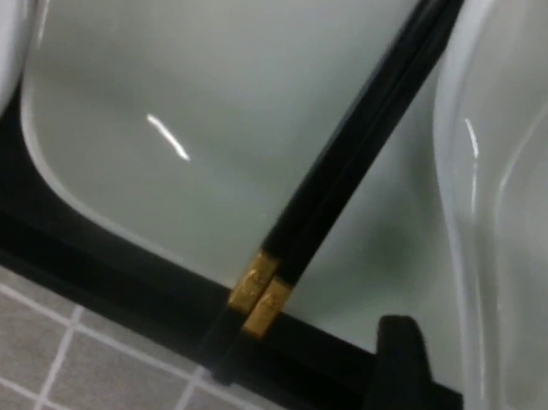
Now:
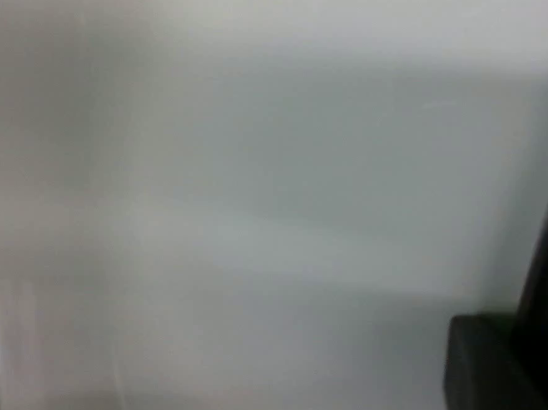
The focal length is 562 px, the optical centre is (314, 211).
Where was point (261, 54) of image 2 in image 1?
out of view
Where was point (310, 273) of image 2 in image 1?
out of view
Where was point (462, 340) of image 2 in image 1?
on the gripper
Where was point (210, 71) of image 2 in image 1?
out of view
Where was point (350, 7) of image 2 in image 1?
out of view
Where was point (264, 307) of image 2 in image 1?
out of view
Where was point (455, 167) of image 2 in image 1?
out of view
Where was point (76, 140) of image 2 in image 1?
out of view
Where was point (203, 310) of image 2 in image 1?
out of view
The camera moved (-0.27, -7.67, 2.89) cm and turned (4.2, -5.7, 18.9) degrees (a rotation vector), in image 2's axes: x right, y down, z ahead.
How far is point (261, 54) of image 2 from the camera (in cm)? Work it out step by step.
In image 1: out of view, so can't triangulate
Depth ≈ 10.1 cm
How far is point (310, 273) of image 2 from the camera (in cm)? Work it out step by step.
In image 1: out of view, so can't triangulate
Depth ≈ 11.5 cm
